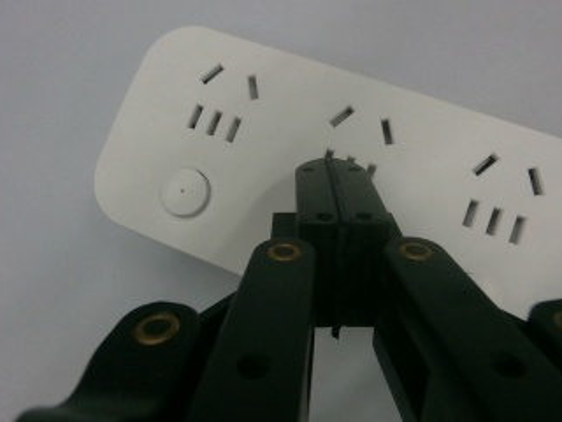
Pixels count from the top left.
Is it wrong to say that the white power strip at column 418, row 159 sits right of the round button at column 185, row 190 from the camera's point of view?
Answer: No
Moving leftward in the image from the white power strip at column 418, row 159, is the gripper heading toward or away from the round button at column 185, row 190?
Answer: Toward
